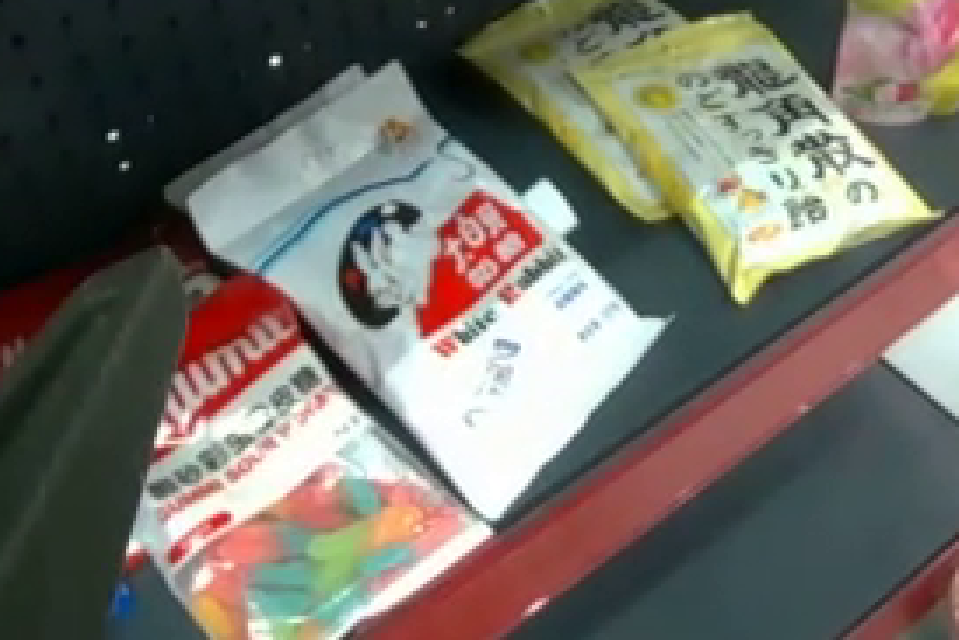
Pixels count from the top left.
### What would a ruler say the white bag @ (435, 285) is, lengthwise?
about 20.8 cm

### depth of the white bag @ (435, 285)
about 54.1 cm

